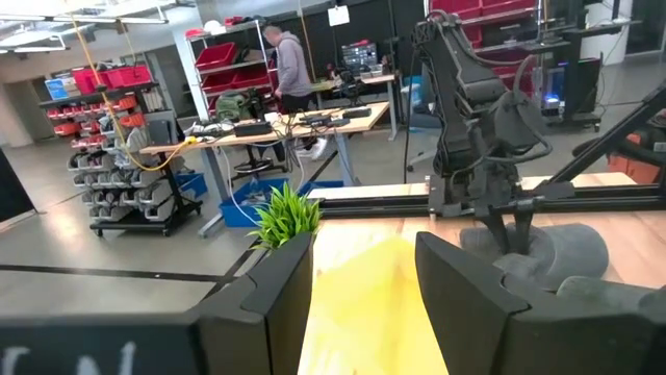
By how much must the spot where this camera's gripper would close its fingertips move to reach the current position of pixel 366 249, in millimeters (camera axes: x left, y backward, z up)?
(-39, -428, -74)

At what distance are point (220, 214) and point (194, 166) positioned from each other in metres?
1.078

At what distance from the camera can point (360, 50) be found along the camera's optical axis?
4.380 metres

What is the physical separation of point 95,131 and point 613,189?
350.2 cm

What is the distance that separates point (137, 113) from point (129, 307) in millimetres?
1531

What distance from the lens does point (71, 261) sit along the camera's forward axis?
2929mm

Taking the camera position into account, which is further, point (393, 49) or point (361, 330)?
point (393, 49)

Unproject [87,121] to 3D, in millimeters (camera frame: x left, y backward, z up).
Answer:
(2146, -2885, 600)

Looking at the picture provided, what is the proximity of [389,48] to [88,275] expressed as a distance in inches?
160.13

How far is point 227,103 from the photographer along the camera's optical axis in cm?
337.9

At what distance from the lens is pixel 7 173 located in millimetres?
3832

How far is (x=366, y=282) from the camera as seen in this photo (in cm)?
53.1

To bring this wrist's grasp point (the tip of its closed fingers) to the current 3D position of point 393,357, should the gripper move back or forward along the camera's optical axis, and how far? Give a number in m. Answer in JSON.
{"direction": "forward", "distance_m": 0.307}

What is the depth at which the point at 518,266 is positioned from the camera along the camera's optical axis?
0.477 metres

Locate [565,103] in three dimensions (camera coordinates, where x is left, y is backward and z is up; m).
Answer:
(-2.352, -3.416, 0.891)

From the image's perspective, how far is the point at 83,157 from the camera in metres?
3.051

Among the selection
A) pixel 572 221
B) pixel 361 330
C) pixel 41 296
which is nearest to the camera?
pixel 361 330

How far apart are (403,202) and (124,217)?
3308mm

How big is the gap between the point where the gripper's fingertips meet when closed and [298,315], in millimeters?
35

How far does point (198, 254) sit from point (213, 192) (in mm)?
1094

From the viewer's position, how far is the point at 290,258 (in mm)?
84

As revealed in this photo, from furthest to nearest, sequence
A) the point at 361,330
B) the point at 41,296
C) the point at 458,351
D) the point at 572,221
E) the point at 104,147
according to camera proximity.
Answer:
the point at 104,147 → the point at 41,296 → the point at 572,221 → the point at 361,330 → the point at 458,351

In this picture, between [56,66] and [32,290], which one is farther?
[56,66]

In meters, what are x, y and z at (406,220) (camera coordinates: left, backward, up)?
(-0.155, -0.743, -0.065)

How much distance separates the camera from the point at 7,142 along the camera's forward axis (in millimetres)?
4896

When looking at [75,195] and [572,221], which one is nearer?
[572,221]

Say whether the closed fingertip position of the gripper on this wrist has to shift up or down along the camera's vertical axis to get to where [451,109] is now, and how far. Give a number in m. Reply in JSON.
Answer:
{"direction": "up", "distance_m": 0.172}
